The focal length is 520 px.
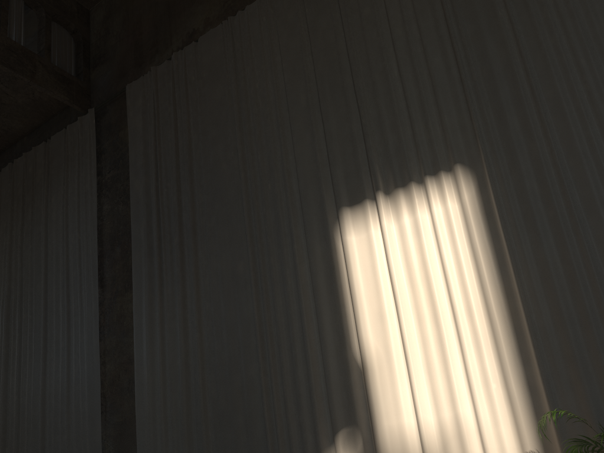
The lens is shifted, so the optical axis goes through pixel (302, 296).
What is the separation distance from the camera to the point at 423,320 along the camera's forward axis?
6.18m

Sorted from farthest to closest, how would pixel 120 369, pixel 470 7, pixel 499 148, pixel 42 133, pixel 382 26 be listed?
pixel 42 133, pixel 120 369, pixel 382 26, pixel 470 7, pixel 499 148

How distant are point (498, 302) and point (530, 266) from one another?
0.51m

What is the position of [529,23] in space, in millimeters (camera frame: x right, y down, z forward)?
(2691, -3234, 6134)

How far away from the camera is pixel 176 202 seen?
28.9 feet

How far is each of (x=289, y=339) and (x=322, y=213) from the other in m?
1.81

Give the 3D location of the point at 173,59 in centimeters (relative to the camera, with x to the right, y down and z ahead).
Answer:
(-236, -437, 955)

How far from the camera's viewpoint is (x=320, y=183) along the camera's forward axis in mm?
7286

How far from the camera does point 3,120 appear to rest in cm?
1176

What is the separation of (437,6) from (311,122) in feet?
7.30

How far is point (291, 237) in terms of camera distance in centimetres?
740

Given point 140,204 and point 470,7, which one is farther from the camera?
point 140,204

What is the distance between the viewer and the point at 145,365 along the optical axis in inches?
334

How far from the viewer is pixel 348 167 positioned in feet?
23.4

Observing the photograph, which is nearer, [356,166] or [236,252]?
[356,166]

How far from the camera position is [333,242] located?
7.02m

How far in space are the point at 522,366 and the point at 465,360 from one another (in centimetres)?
60

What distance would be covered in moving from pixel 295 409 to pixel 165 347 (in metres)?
2.68

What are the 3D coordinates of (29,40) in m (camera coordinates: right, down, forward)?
(-6.86, -6.42, 13.03)

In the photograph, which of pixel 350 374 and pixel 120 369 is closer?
pixel 350 374

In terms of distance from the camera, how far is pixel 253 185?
796 centimetres

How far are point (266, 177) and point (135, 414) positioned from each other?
4.49 meters

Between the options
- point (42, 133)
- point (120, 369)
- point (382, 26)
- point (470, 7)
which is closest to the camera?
point (470, 7)
